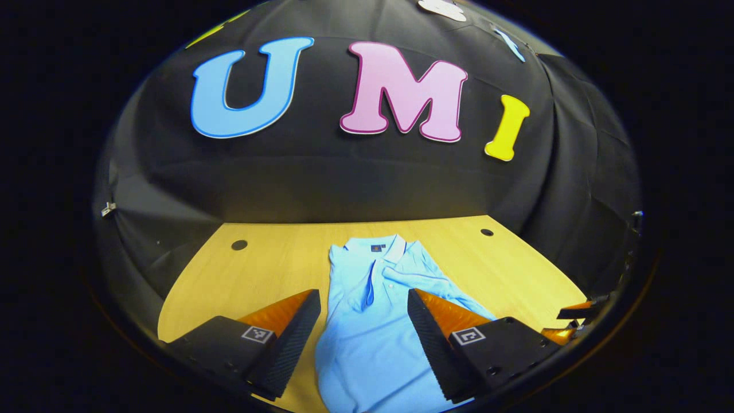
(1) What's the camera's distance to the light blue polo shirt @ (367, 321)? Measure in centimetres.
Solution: 25.8
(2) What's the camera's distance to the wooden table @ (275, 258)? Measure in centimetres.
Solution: 39.2
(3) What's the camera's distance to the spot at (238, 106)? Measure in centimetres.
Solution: 27.4
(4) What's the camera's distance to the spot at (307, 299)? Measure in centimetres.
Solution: 12.4
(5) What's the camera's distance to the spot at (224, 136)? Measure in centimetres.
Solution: 30.2
